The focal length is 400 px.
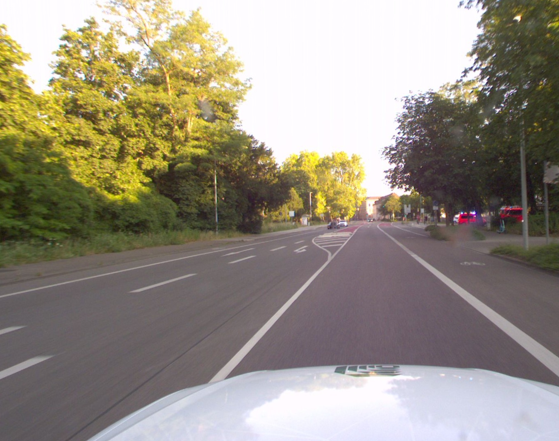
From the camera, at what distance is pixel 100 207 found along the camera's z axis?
2812 centimetres

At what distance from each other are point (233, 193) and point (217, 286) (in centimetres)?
3344

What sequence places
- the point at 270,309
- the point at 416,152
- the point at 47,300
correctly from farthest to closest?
the point at 416,152 → the point at 47,300 → the point at 270,309

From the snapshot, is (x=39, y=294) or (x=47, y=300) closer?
(x=47, y=300)

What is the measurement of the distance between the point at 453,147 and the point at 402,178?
5.66 m

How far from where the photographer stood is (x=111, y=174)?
33524 millimetres

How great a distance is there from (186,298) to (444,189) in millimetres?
24004

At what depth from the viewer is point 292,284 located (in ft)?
30.2

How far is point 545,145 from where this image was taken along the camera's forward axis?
38.6 feet

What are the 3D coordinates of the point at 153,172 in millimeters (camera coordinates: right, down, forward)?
(-10197, -4076, 36862)

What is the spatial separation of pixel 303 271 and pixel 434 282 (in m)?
4.16

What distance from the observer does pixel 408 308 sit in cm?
626

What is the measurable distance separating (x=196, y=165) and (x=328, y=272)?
27.7 meters

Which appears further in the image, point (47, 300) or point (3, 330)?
point (47, 300)

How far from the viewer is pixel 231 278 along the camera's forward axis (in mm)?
11310

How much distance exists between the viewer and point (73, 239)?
24114 millimetres

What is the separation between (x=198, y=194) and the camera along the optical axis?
3811 cm

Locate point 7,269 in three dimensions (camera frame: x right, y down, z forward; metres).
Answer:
(-9.73, 1.79, 17.24)

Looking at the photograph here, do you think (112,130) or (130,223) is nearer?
(130,223)

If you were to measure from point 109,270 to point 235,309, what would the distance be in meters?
10.9

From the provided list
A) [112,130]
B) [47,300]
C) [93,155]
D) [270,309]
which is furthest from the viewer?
[112,130]

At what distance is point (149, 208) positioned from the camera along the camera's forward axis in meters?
30.3

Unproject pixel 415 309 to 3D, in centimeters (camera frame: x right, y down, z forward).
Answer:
(226, 145, 626)
